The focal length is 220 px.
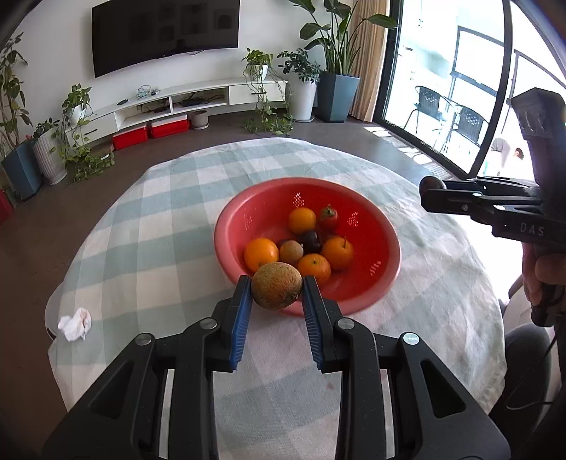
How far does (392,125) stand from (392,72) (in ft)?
2.28

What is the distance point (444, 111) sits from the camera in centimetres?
159.6

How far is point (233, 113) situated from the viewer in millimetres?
2093

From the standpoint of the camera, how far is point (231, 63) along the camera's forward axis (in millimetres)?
1625

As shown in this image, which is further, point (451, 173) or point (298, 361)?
point (451, 173)

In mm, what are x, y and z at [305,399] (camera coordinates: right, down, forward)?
(27, 156, 151)

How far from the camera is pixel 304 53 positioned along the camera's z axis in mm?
1589

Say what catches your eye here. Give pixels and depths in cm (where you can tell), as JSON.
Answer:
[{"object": "crumpled white tissue", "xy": [75, 324]}, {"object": "kiwi", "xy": [291, 252], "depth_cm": 23.4}, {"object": "brownish-yellow round fruit", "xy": [277, 286], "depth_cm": 10.8}, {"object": "red colander bowl", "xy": [375, 226], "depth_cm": 24.5}, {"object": "tomato", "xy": [329, 217], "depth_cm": 26.8}]

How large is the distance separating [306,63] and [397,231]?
2.02m

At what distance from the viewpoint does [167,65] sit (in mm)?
1398

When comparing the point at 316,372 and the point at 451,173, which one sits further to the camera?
the point at 451,173

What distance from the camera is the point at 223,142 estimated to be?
1.59m

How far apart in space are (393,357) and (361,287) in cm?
15.4

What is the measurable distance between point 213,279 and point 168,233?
0.10 metres

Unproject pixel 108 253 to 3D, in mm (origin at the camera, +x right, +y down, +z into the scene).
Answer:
(-238, 38, 242)

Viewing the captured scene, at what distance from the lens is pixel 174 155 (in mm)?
1447

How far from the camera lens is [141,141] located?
1.61 meters

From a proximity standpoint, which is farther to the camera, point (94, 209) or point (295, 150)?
point (94, 209)
